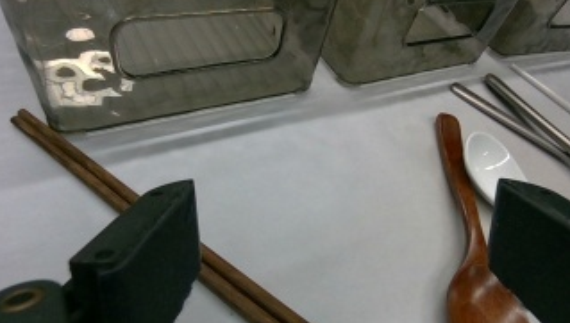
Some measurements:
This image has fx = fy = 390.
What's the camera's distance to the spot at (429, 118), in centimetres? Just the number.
26.7

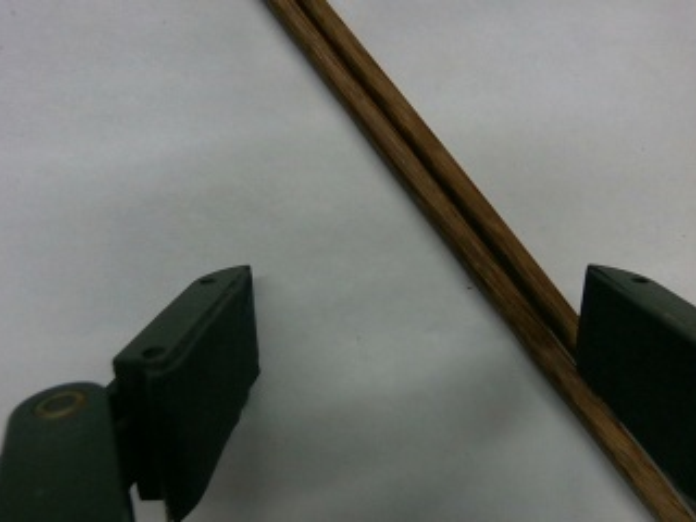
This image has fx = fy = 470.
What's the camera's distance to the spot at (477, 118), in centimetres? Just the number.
11.5

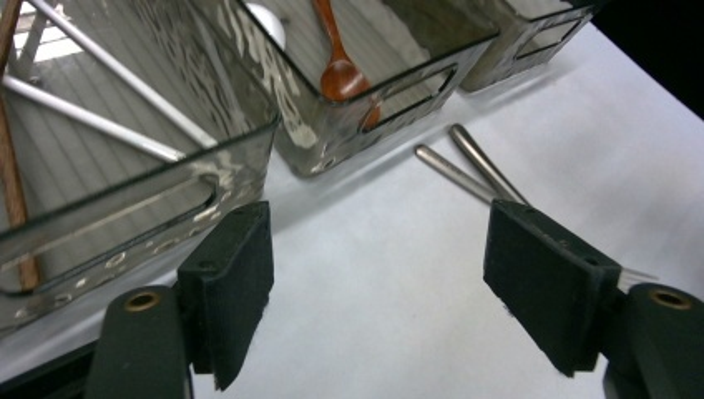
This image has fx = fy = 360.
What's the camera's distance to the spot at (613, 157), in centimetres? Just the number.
34.3

